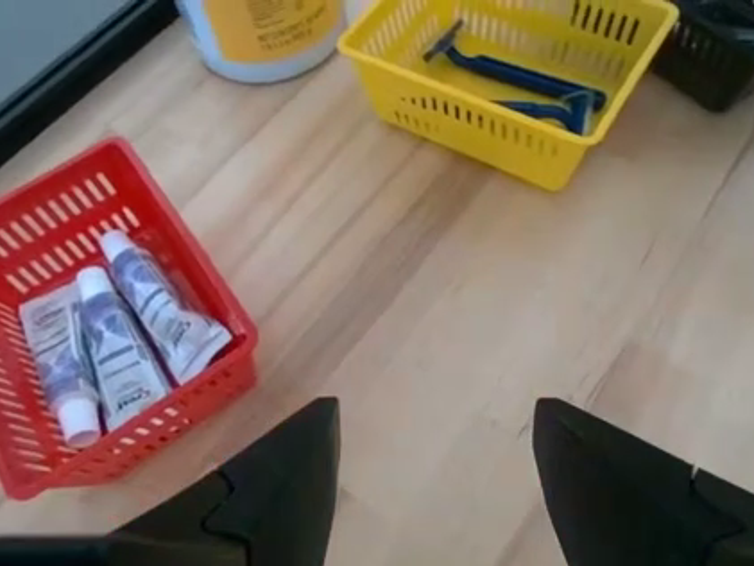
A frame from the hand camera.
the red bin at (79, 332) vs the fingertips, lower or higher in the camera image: Higher.
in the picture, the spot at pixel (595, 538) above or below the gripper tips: Below.
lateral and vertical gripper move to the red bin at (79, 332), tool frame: Left 7 in, then down 2 in.
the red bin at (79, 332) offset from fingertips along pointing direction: 7 in.
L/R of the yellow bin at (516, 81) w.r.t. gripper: Right.
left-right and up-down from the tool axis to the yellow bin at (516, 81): Right 3 in, then up 3 in.
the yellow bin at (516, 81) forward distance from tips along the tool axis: 12 in.
